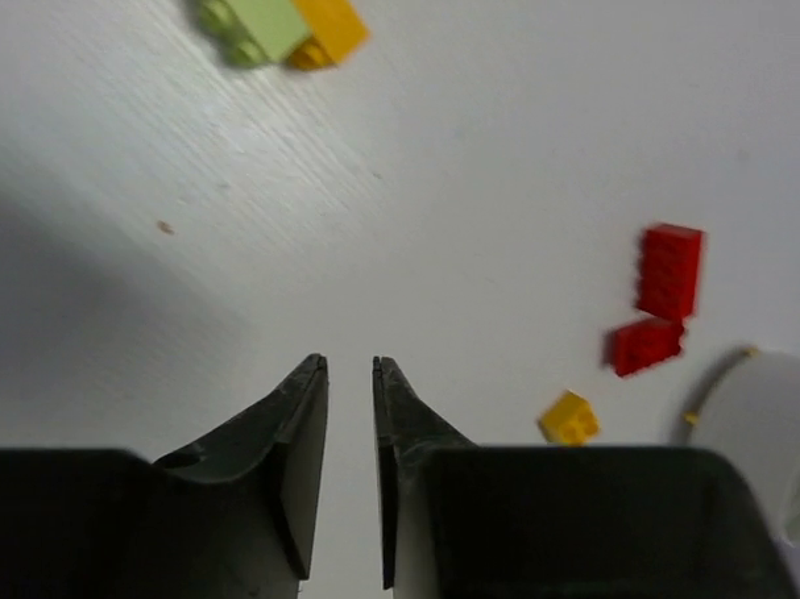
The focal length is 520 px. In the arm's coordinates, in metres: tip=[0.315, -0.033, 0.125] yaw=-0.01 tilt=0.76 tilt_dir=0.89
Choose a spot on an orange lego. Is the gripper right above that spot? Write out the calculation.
Orange lego: at (331, 23)
Where the gripper would land: (237, 283)
Error right in the picture ≈ 0.033 m
Error up in the picture ≈ 0.105 m
Picture right, in the arm's axes = (cos(yaw), sin(yaw)) = (cos(-0.01), sin(-0.01)) = (1.000, -0.010)
Picture up, in the arm's axes = (-sin(yaw), cos(yaw)) = (0.010, 1.000)
Move = error right × picture right + error up × picture up = 0.033 × (1.000, -0.010) + 0.105 × (0.010, 1.000) = (0.034, 0.105) m
Target = tip + move = (0.315, -0.033) + (0.034, 0.105) = (0.349, 0.072) m
Distance to move = √(0.034² + 0.105²) = 0.110 m
Lined up (within 0.02 m)? 0.110 ≥ 0.02, so no
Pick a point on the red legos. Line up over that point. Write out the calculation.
Red legos: at (660, 299)
Where the gripper would land: (237, 283)
Error right in the picture ≈ 0.289 m
Error up in the picture ≈ -0.042 m
Picture right, in the arm's axes = (cos(yaw), sin(yaw)) = (cos(-0.01), sin(-0.01)) = (1.000, -0.010)
Picture up, in the arm's axes = (-sin(yaw), cos(yaw)) = (0.010, 1.000)
Move = error right × picture right + error up × picture up = 0.289 × (1.000, -0.010) + (-0.042) × (0.010, 1.000) = (0.289, -0.045) m
Target = tip + move = (0.315, -0.033) + (0.289, -0.045) = (0.604, -0.078) m
Distance to move = √(0.289² + (-0.045)²) = 0.292 m
Lined up before the move (within 0.02 m)? 0.292 ≥ 0.02, so no
